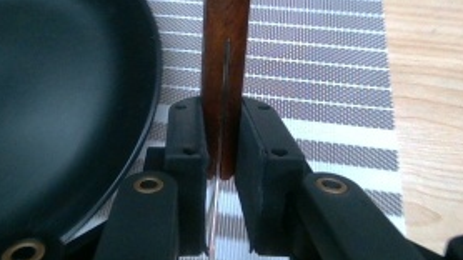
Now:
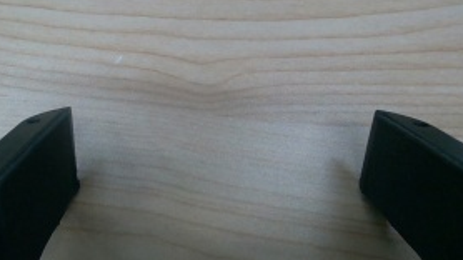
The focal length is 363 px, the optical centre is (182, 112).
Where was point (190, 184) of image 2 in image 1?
out of view
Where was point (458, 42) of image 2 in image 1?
out of view
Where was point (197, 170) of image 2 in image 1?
out of view
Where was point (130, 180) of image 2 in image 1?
out of view
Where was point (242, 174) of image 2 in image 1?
out of view
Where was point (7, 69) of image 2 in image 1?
out of view
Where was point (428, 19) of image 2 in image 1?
out of view
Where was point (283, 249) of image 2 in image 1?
out of view
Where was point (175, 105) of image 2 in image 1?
out of view
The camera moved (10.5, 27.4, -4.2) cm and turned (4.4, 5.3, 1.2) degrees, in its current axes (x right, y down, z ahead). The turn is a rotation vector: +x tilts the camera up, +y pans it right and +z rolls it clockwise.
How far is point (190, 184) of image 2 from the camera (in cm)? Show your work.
Match in image 1: out of view, so can't triangulate
Depth ≈ 10.4 cm
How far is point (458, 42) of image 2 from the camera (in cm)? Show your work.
Match in image 1: out of view, so can't triangulate
Depth ≈ 12.7 cm
